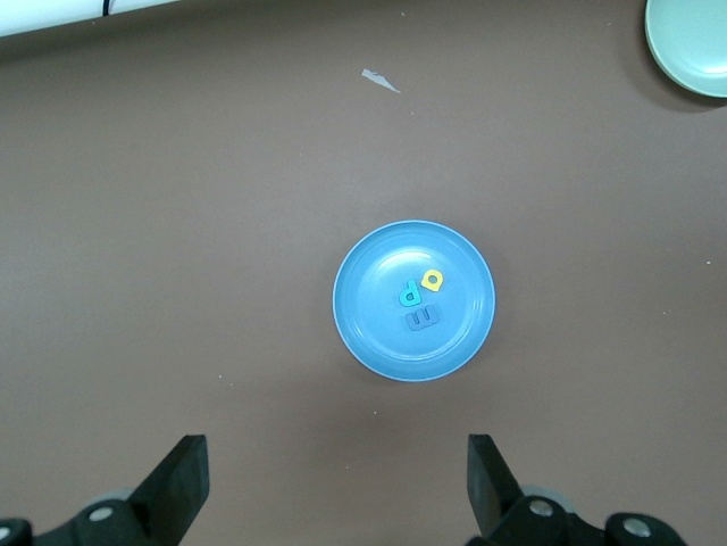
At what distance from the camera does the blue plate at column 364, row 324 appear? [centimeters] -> 55.1cm
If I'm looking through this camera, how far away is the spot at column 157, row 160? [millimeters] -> 561mm
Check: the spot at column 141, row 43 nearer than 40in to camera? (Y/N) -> Y
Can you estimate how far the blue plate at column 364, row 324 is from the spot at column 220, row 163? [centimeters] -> 27.4cm
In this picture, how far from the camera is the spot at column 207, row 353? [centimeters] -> 56.8cm
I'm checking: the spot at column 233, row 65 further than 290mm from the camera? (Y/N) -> Y
